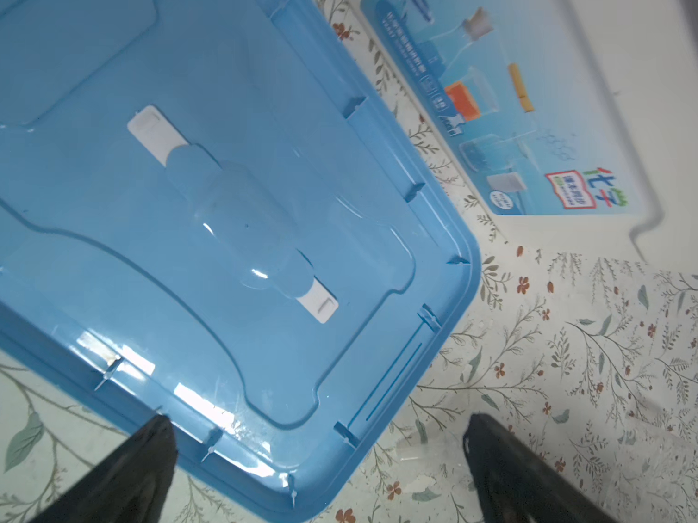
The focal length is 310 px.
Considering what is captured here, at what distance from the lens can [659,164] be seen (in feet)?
0.513

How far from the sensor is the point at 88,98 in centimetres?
15.4

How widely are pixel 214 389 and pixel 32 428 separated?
0.095 m

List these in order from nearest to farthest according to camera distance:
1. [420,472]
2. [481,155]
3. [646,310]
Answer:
[481,155]
[420,472]
[646,310]

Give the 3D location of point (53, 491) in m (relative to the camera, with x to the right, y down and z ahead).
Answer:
(-0.167, 0.122, 0.165)

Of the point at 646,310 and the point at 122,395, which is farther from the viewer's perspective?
the point at 646,310

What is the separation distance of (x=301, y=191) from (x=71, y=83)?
134 mm

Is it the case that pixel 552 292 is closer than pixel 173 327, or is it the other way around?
pixel 173 327

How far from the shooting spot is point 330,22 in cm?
21.6

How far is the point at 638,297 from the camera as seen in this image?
1.318 feet

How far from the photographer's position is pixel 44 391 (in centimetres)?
16.0

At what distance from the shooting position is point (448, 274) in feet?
0.883

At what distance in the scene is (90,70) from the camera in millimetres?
153

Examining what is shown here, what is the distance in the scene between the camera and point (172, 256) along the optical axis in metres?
0.177

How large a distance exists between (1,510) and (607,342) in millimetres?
533

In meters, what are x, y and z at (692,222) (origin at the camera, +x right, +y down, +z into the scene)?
(0.168, -0.018, 0.167)

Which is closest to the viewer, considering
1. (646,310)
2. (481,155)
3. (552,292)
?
(481,155)

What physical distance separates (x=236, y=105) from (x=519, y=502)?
0.211m

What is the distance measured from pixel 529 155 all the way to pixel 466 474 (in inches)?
10.48

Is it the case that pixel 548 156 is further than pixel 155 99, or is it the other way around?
pixel 548 156

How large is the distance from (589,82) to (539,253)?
0.667 feet

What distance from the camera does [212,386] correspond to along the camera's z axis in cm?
19.3

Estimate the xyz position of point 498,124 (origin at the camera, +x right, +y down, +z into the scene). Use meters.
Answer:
(0.092, -0.080, 0.200)
